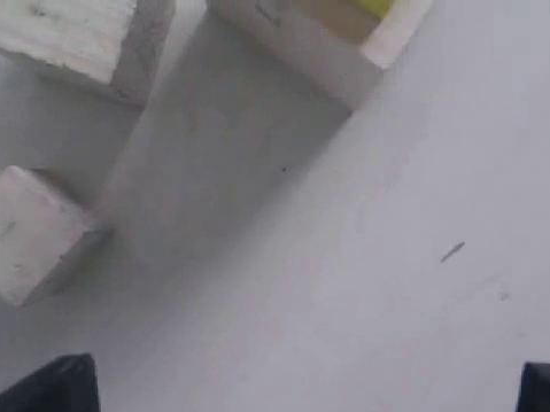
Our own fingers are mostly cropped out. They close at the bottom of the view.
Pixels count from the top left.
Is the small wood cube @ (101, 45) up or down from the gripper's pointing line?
In the gripper frame, pointing straight at the small wood cube @ (101, 45) requires the gripper to move up.
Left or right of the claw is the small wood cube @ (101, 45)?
Compared with the jaws, the small wood cube @ (101, 45) is off to the left.
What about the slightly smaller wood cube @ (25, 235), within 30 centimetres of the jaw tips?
yep
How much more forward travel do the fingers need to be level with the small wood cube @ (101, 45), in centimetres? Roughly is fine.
Counting only the direction the gripper points, the small wood cube @ (101, 45) is ahead of the jaw tips by 11 centimetres.
